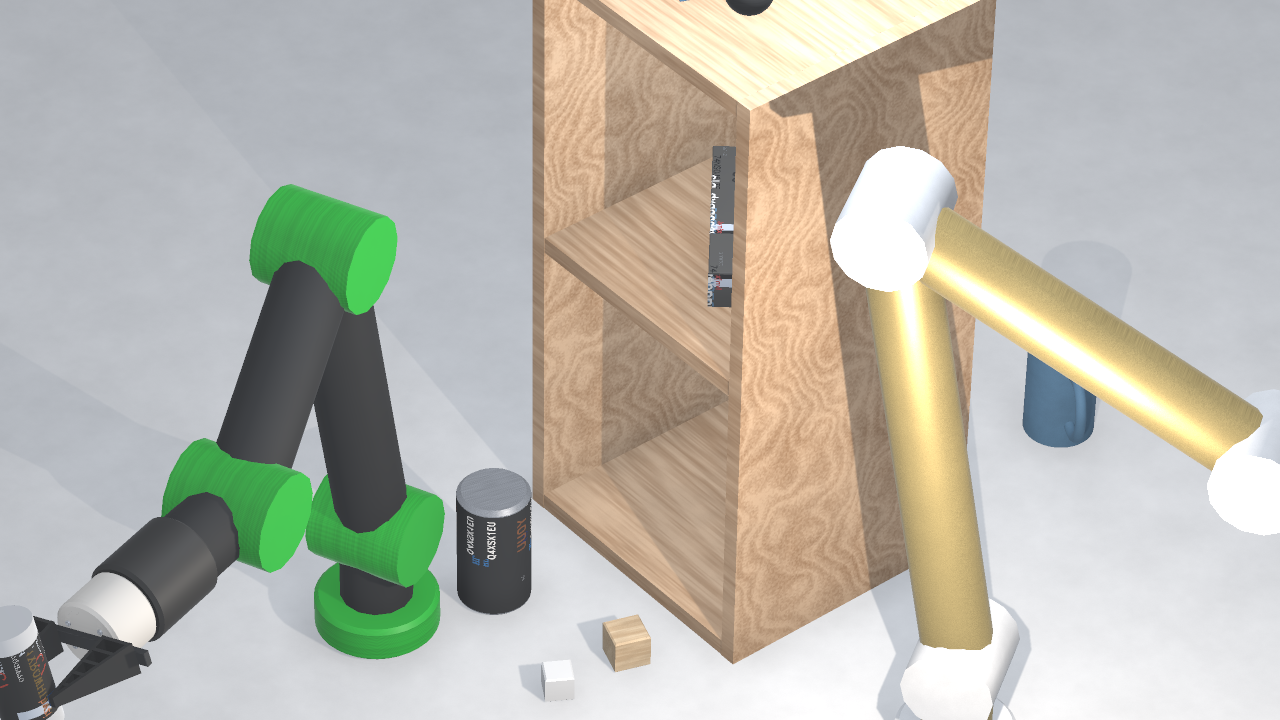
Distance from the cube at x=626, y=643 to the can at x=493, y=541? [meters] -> 0.15 metres
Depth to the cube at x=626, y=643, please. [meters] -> 4.77 metres
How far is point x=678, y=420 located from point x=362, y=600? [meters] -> 0.40 metres
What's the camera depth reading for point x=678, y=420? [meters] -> 5.02 metres
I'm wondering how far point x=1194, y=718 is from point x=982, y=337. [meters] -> 0.55 metres
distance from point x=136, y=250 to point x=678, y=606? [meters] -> 0.74 metres
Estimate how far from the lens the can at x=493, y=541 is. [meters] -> 4.79 metres
